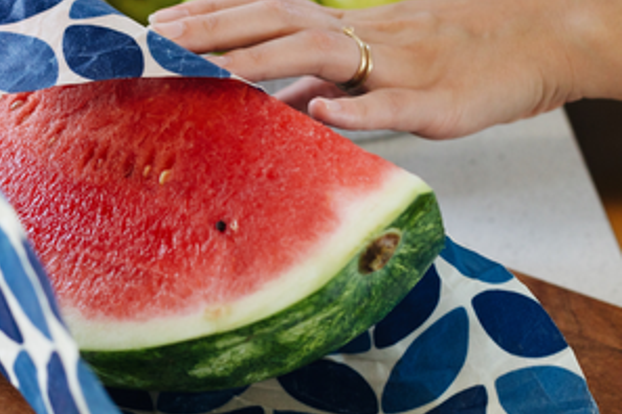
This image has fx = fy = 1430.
1. will need to grip the gold ring, how wide is it
(Unit: centimetres)
1.8
2. distance from camera to the watermelon wedge (centimetres)?
56.4
3. Measure the straight-line distance from the gold ring located at column 361, row 67 to the watermelon wedge located at column 195, row 218. (Unit: centimetres)
11.8
